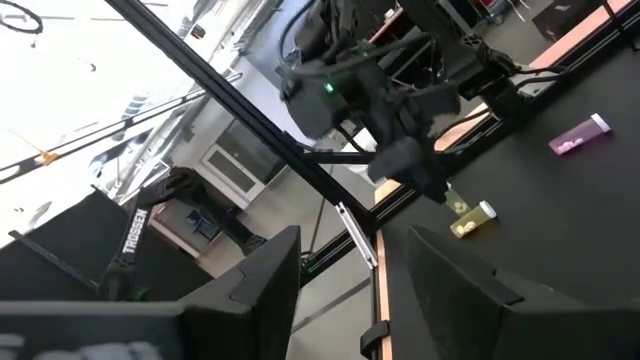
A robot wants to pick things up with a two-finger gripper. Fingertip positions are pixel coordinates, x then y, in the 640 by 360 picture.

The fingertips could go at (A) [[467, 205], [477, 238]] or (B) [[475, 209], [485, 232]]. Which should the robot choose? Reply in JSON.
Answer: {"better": "B", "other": "blocked"}

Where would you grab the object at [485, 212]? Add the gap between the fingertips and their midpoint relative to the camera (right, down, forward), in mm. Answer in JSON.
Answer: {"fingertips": [[450, 241], [501, 204]], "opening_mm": 90, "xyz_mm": [227, 61, 476]}

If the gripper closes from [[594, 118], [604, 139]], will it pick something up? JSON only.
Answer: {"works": true}

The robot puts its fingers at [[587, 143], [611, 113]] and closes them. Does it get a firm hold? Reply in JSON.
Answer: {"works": false, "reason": "slips"}

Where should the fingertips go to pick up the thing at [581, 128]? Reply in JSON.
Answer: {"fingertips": [[548, 154], [616, 122]]}

